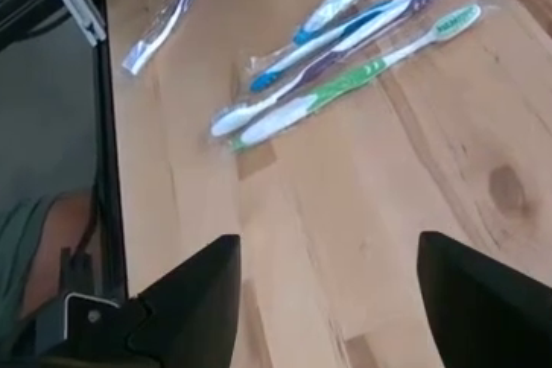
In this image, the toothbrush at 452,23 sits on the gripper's right.
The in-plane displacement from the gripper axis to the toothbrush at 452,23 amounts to 3.6 inches right and 1.2 inches up.
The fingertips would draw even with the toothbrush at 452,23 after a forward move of 8.9 inches.
